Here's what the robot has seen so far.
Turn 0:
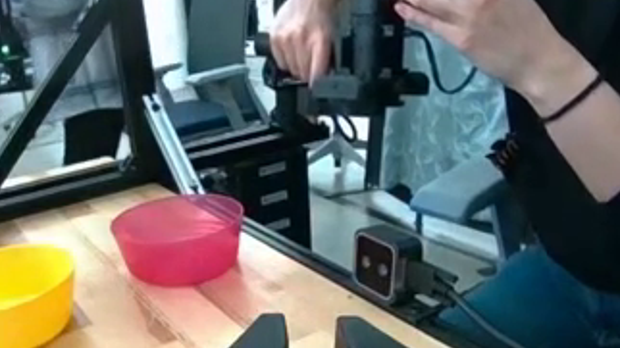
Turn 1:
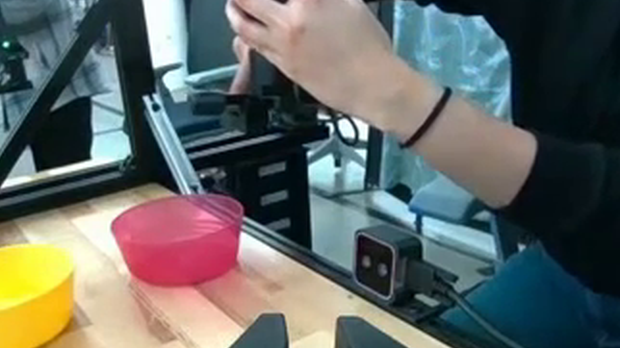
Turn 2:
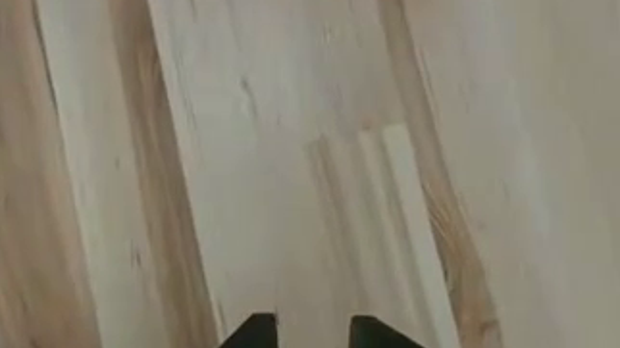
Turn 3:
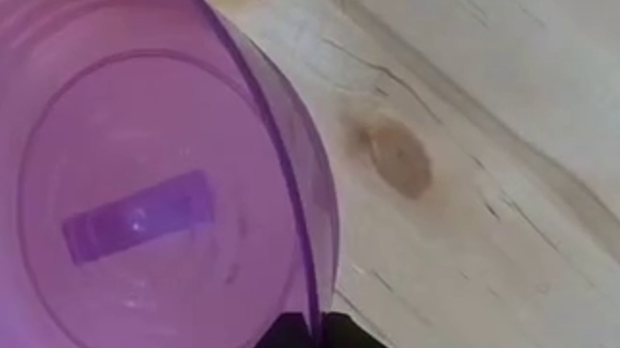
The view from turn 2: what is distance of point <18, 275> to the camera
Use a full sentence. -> From the lens, point <18, 275> is about 9.1 in away.
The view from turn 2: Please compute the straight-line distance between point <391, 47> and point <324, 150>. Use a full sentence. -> The real-world distance between point <391, 47> and point <324, 150> is approximately 1.9 in.
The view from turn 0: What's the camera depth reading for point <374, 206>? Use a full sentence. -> Point <374, 206> has a depth from the camera of 122.8 in.
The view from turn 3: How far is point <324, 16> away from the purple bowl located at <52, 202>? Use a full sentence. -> The Euclidean distance from point <324, 16> to the purple bowl located at <52, 202> measures 4.6 in.
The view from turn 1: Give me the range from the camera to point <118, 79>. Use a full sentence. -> The camera's distance to point <118, 79> comes out to 31.6 in.
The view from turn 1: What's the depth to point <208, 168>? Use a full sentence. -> By my estimate, point <208, 168> is 35.0 in from the camera.
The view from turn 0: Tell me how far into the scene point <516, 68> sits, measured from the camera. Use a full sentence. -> Point <516, 68> lies at roughly 17.3 in from the camera.
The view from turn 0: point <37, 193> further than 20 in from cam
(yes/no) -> yes
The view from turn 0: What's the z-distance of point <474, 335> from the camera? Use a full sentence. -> The camera sees point <474, 335> at a depth of 16.4 in.
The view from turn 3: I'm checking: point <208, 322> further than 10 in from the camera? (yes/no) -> no
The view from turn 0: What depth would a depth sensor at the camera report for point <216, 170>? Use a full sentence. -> Measured from the camera, point <216, 170> is 35.3 in away.
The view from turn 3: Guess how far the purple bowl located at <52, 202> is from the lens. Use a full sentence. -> Seen from the camera, the purple bowl located at <52, 202> lies at a depth of 5.5 in.
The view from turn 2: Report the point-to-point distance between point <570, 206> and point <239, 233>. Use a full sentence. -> The distance from point <570, 206> to point <239, 233> is 5.0 in.
